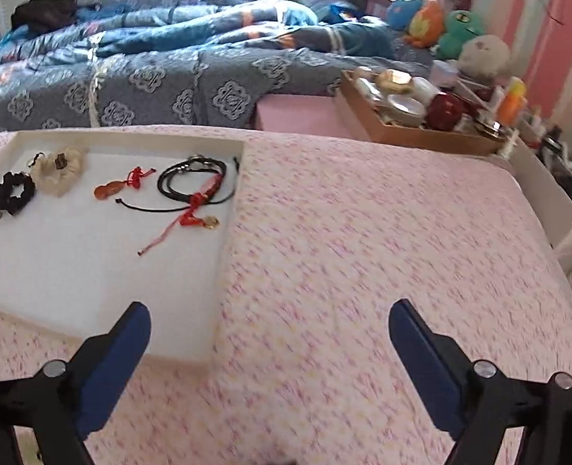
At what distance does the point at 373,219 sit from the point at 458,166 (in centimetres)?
20.1

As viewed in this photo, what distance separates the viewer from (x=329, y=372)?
224 millimetres

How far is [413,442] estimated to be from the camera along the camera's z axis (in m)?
0.190

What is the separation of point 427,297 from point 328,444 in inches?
6.24

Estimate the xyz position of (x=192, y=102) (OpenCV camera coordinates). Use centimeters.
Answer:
(-20.5, -28.6, 64.8)

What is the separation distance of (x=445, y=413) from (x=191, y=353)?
19.3 cm

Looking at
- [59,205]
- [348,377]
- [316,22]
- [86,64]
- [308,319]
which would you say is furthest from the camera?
[316,22]

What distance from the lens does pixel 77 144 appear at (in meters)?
0.330

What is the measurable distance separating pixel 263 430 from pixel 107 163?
0.325 meters

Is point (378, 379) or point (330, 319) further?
point (330, 319)

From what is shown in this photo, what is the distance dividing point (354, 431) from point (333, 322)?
9.1cm

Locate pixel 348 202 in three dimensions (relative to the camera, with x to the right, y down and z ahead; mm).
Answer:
(68, -32, 342)

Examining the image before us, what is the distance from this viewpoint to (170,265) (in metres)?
0.263

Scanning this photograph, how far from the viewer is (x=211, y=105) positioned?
0.646 meters

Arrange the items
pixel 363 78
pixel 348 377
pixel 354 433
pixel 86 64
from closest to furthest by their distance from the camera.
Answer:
pixel 354 433 < pixel 348 377 < pixel 363 78 < pixel 86 64

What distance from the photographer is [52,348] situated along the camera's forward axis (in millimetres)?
195

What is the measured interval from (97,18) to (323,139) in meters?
2.026

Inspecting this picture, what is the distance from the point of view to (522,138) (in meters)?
0.530

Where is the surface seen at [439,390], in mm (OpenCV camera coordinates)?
(43, 44, 74)

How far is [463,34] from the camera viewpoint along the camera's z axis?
798 mm

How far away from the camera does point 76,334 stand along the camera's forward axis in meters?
0.208

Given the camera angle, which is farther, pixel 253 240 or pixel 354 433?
pixel 253 240
